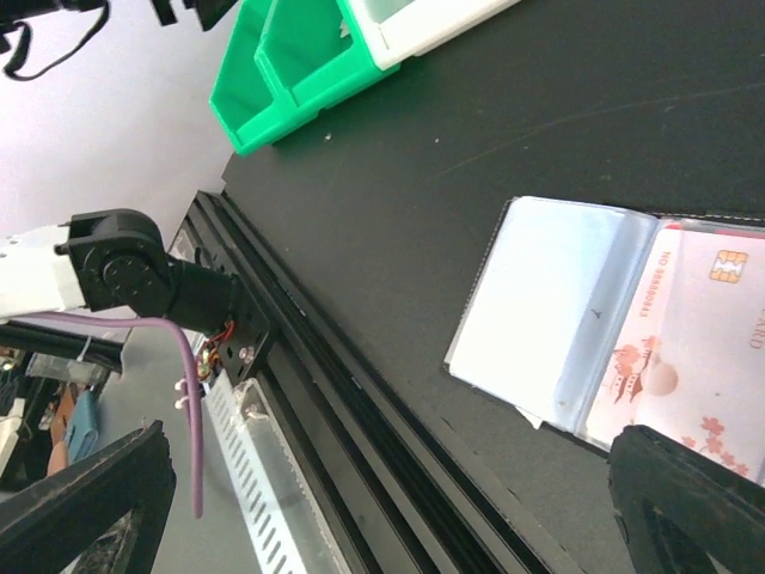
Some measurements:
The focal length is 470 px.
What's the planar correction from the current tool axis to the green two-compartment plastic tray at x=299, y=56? 0.084 metres left, 0.076 metres up
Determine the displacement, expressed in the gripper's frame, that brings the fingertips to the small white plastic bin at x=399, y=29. 0.007 metres right, 0.093 metres up, 0.298 metres forward
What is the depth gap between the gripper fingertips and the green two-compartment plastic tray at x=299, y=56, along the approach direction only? 0.413 metres
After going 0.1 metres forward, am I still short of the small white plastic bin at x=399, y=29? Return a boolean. true
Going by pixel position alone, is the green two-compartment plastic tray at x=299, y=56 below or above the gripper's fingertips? above
